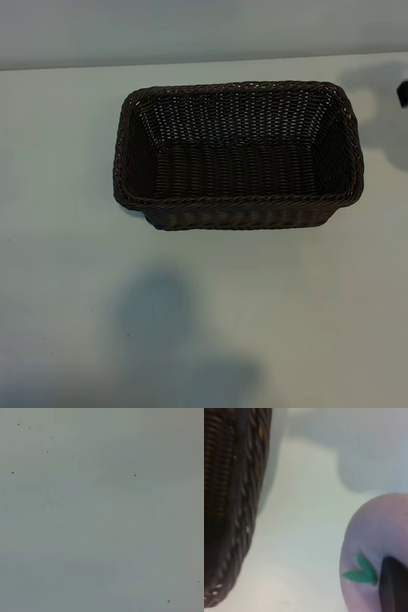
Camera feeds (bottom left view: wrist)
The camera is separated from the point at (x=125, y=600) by 31.6cm.
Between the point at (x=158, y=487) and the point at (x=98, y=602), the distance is 10.1cm.
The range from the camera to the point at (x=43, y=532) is 33.9cm.
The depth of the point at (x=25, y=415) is 39.0cm.
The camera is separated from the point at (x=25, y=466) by 36.5cm.
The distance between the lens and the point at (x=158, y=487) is 35.8cm.
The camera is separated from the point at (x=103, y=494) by 35.4cm.
